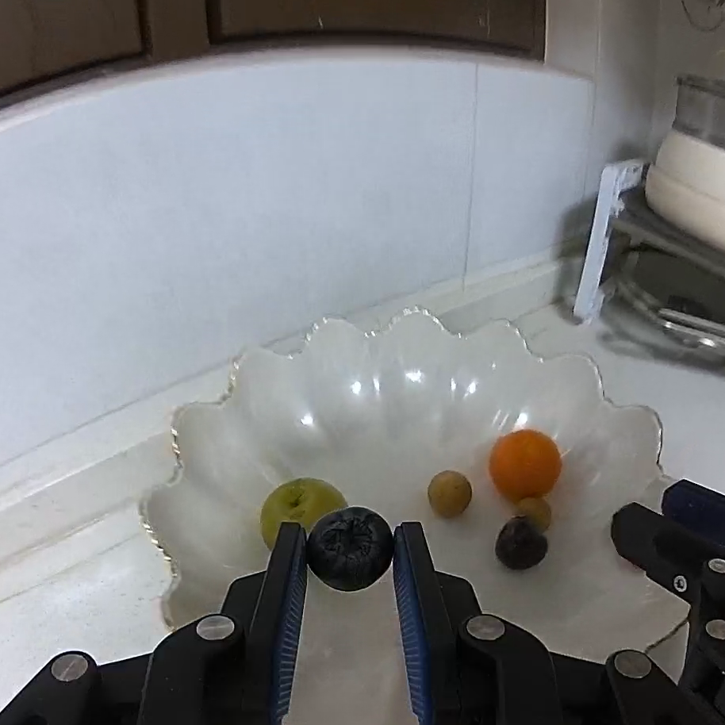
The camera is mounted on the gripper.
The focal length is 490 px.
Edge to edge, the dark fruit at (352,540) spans 0.8 inches.
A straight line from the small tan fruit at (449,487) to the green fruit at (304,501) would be 3.4 inches long.
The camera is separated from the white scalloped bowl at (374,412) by 13.2 inches.
